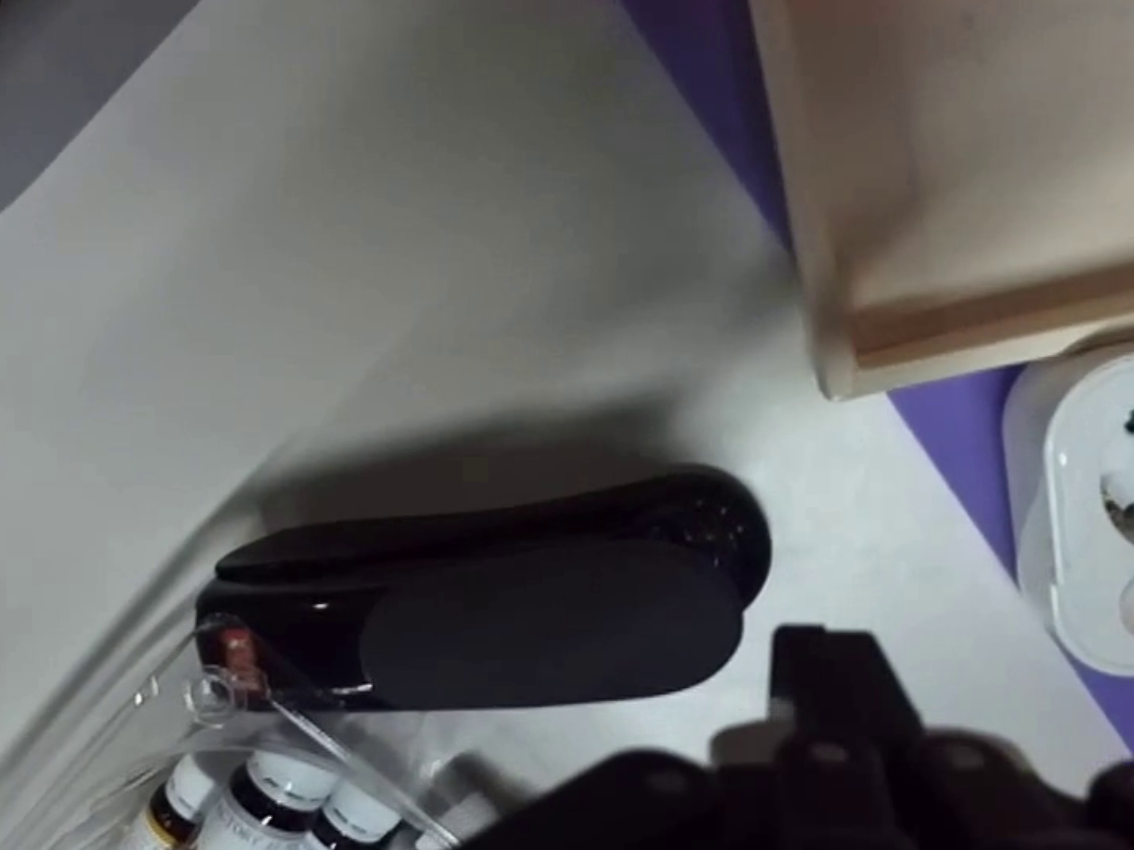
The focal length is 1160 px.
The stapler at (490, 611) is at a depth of 243 millimetres.
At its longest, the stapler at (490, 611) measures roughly 136 millimetres.
